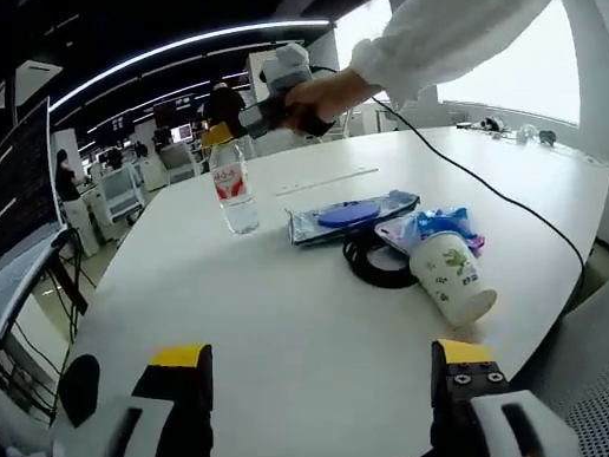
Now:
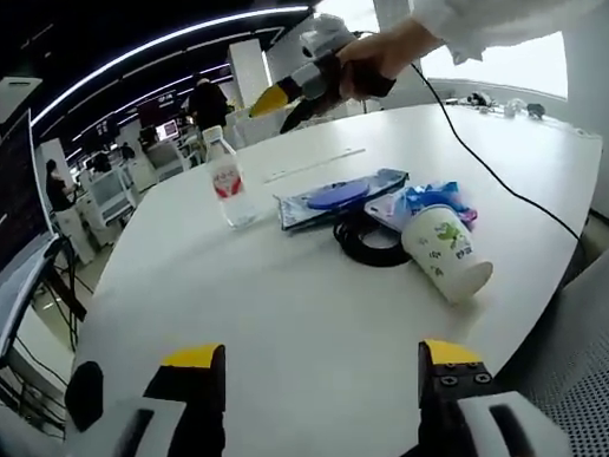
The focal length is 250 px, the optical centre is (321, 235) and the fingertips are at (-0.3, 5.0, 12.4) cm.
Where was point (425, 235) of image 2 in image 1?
[433, 260]
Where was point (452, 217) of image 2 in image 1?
[460, 244]
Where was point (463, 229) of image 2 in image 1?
[470, 256]
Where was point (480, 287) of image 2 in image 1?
[484, 313]
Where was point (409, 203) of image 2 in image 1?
[419, 227]
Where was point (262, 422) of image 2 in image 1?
[258, 429]
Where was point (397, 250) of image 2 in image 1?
[404, 273]
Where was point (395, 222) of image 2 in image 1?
[405, 245]
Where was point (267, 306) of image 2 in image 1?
[271, 317]
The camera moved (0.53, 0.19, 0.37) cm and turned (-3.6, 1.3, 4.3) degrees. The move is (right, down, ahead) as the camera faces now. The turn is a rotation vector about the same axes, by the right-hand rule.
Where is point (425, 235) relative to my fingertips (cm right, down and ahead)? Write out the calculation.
In image 1: (433, 260)
Lens distortion: small
With the camera's turn undone = (433, 260) rotated by (3.6, -1.3, -4.3) degrees = (427, 236)
Shift in x = 427 - 425 = 2 px, too small to triangulate
Depth ~ 22.2 cm
Right of the camera ~ 9.9 cm
Down from the camera ~ 0.0 cm
Offset = (right, down, depth) - fingertips = (9.9, 0.0, 22.2) - (-0.3, 5.0, 12.4) = (10.2, -5.0, 9.8) cm
Is that point where the fingertips would close? no
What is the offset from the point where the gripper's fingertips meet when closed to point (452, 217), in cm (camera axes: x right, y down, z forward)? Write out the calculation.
In image 1: (460, 244)
Lens distortion: too large to triangulate
Depth ~ 22.0 cm
Right of the camera ~ 12.9 cm
Down from the camera ~ -1.8 cm
Offset = (right, down, depth) - fingertips = (12.9, -1.8, 22.0) - (-0.3, 5.0, 12.4) = (13.2, -6.8, 9.6) cm
Is that point where the fingertips would close? no
